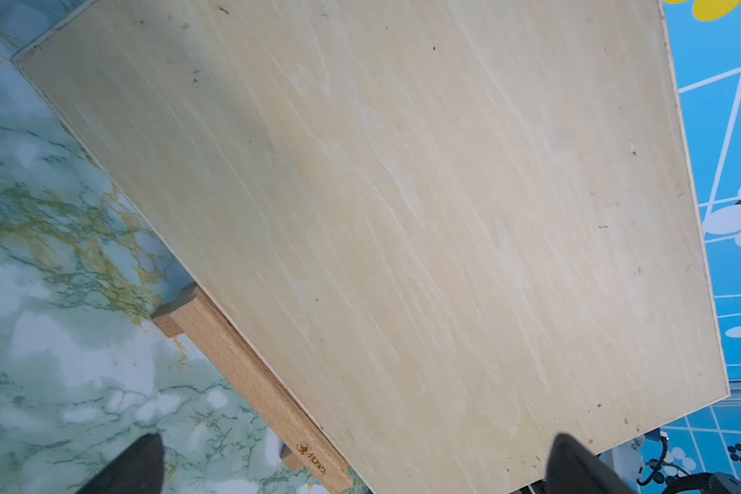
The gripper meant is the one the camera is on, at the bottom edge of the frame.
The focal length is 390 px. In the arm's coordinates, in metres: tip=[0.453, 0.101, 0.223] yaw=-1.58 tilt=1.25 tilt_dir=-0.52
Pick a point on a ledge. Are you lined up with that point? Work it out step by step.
Ledge: at (252, 383)
Where the gripper would land if lowered straight down: (9, 464)
Offset right in the image: about 0.113 m
Offset up in the image: about 0.047 m
Image right, in the arm's axes = (cos(yaw), sin(yaw)) = (cos(-1.58), sin(-1.58)) = (-0.009, -1.000)
Image up, in the arm's axes = (-sin(yaw), cos(yaw)) = (1.000, -0.009)
Move = offset right * image right + offset up * image up = 0.113 * (-0.009, -1.000) + 0.047 * (1.000, -0.009) = (0.046, -0.113) m
New position = tip + move = (0.453, 0.101) + (0.046, -0.113) = (0.499, -0.012) m
Length of the move = sqrt(0.046^2 + (-0.113)^2) = 0.122 m
Lined up (within 0.02 m)? 0.122 >= 0.02, so no
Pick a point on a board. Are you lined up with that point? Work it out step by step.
Board: at (374, 175)
Where the gripper would land if lowered straight down: (9, 464)
Offset right in the image: about 0.069 m
Offset up in the image: about 0.134 m
Image right, in the arm's axes = (cos(yaw), sin(yaw)) = (cos(-1.58), sin(-1.58)) = (-0.009, -1.000)
Image up, in the arm's axes = (-sin(yaw), cos(yaw)) = (1.000, -0.009)
Move = offset right * image right + offset up * image up = 0.069 * (-0.009, -1.000) + 0.134 * (1.000, -0.009) = (0.133, -0.070) m
New position = tip + move = (0.453, 0.101) + (0.133, -0.070) = (0.586, 0.031) m
Length of the move = sqrt(0.133^2 + (-0.070)^2) = 0.150 m
Lined up (within 0.02 m)? 0.150 >= 0.02, so no
